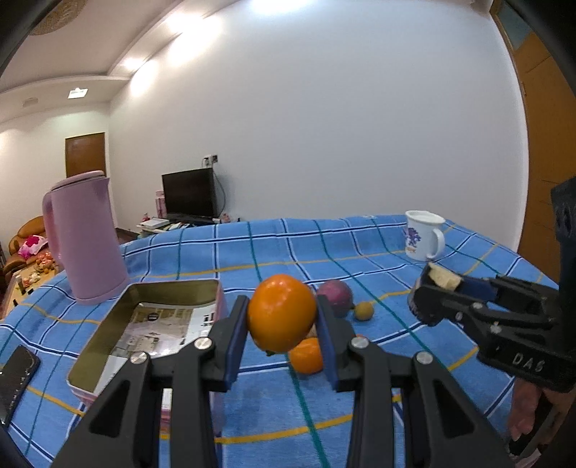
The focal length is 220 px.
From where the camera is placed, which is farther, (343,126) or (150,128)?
(150,128)

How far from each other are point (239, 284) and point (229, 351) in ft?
0.97

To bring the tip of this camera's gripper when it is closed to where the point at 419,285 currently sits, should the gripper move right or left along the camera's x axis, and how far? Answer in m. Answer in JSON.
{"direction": "right", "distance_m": 0.096}

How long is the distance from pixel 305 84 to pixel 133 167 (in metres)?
2.69

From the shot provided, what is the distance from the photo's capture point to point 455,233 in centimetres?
45.2

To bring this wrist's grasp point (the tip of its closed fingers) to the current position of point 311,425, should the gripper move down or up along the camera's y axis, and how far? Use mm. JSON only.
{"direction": "down", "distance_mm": 114}

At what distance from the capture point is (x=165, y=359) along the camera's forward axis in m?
0.07

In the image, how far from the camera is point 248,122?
1543 millimetres

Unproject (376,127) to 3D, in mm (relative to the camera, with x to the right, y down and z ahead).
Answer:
(590, -748, 1146)

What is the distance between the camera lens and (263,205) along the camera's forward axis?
1719 millimetres

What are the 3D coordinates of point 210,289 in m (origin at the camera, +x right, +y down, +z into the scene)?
(-0.101, 0.060, 0.294)

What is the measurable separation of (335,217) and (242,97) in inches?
48.92

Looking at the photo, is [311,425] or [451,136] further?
[451,136]

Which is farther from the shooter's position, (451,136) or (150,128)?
(150,128)

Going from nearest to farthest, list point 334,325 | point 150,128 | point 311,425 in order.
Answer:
point 334,325, point 311,425, point 150,128

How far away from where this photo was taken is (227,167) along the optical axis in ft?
5.79

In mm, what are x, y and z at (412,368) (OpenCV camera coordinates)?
(48, 45, 61)

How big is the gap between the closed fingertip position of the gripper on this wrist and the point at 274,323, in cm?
3.6

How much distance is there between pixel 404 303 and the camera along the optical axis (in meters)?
0.28

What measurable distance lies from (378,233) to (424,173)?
965 mm

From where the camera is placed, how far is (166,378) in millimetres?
62

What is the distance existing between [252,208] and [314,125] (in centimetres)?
82.3

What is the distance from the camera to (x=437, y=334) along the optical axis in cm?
21.4

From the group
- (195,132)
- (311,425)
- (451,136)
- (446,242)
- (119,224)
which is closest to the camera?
(311,425)

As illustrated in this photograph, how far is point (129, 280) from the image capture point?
0.37m

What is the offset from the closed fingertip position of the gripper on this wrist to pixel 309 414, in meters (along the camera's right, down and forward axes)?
(0.023, 0.110, 0.017)

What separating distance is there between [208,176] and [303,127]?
2.902ft
